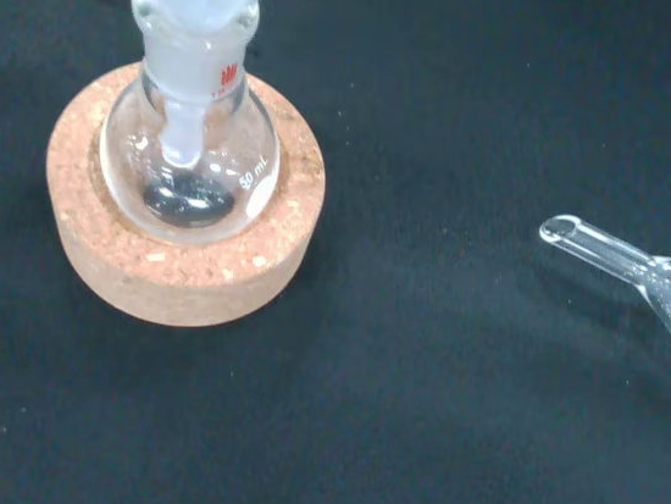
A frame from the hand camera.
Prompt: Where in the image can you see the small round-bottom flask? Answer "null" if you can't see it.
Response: (188,159)

